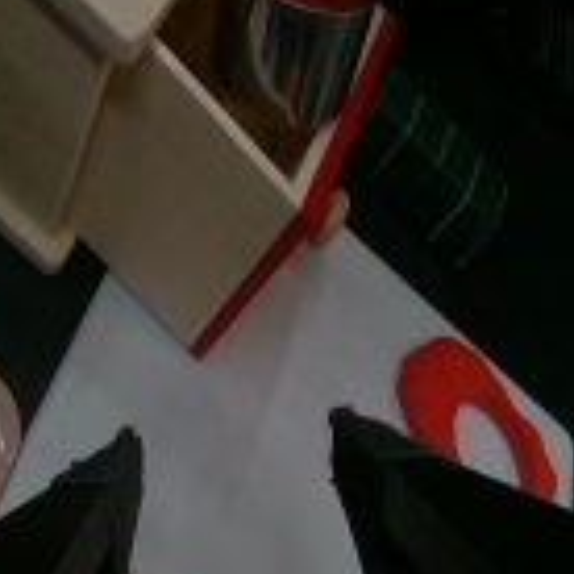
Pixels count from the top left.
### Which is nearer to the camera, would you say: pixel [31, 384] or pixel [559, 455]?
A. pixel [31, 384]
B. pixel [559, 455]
A

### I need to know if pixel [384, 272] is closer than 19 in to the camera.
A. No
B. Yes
B

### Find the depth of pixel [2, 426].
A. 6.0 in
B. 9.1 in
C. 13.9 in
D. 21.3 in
B

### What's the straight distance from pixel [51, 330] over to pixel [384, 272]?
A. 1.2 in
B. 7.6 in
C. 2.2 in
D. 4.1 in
B

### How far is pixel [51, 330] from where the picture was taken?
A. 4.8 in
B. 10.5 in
B

